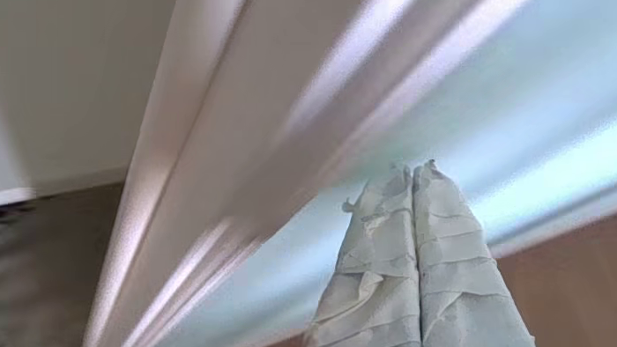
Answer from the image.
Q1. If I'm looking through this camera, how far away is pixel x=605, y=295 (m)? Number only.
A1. 1.166

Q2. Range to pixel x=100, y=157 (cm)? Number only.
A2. 32.7

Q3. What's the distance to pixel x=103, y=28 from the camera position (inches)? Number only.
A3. 14.3

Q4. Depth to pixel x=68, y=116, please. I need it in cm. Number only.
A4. 33.1

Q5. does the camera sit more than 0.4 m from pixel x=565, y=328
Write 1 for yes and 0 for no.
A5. 1

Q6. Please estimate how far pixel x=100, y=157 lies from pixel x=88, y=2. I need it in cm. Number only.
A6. 10.6

